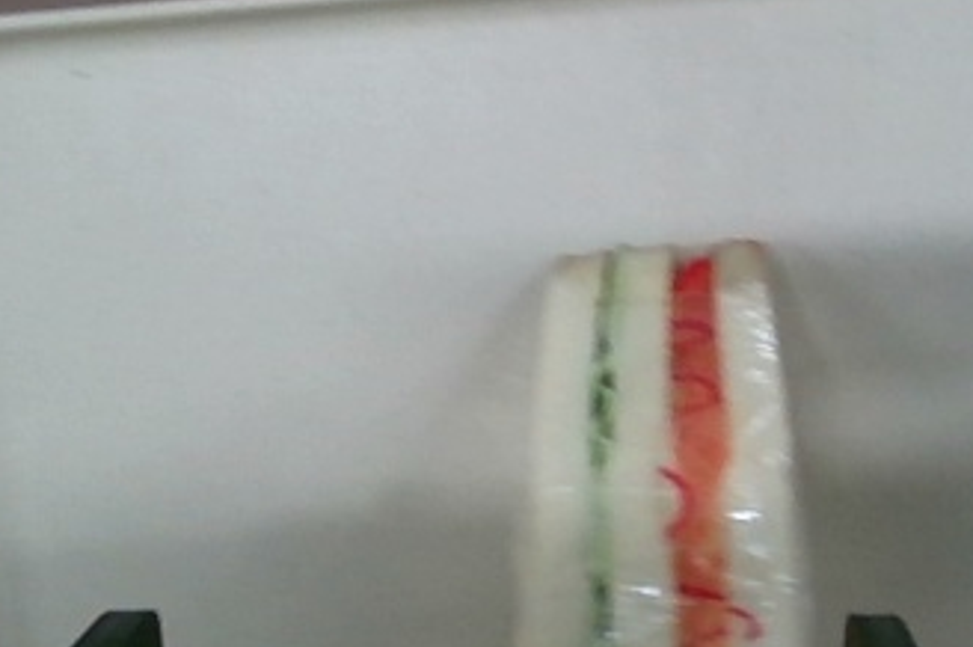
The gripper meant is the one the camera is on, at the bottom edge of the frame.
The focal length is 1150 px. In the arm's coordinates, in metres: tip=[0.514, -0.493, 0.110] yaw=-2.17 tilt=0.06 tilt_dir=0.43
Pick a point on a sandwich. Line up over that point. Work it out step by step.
Sandwich: pixel (660, 547)
Where the gripper would land: (535, 544)
Error right in the picture ≈ 0.021 m
Error up in the picture ≈ 0.002 m
Picture right, in the arm's axes = (cos(yaw), sin(yaw)) = (cos(-2.17), sin(-2.17)) = (-0.564, -0.826)
Picture up, in the arm's axes = (-sin(yaw), cos(yaw)) = (0.826, -0.564)
Move = error right * picture right + error up * picture up = 0.021 * (-0.564, -0.826) + 0.002 * (0.826, -0.564) = (-0.010, -0.018) m
Target = tip + move = (0.514, -0.493) + (-0.010, -0.018) = (0.504, -0.511) m
Length of the move = sqrt((-0.010)^2 + (-0.018)^2) = 0.021 m
Already lined up (within 0.02 m)? 0.021 >= 0.02, so no
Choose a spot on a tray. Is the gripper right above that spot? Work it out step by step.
Tray: pixel (235, 280)
Where the gripper would land: (535, 544)
Error right in the picture ≈ -0.077 m
Error up in the picture ≈ 0.035 m
Picture right, in the arm's axes = (cos(yaw), sin(yaw)) = (cos(-2.17), sin(-2.17)) = (-0.564, -0.826)
Picture up, in the arm's axes = (-sin(yaw), cos(yaw)) = (0.826, -0.564)
Move = error right * picture right + error up * picture up = -0.077 * (-0.564, -0.826) + 0.035 * (0.826, -0.564) = (0.072, 0.044) m
Target = tip + move = (0.514, -0.493) + (0.072, 0.044) = (0.586, -0.449) m
Length of the move = sqrt(0.072^2 + 0.044^2) = 0.084 m
Lined up (within 0.02 m)? 0.084 >= 0.02, so no
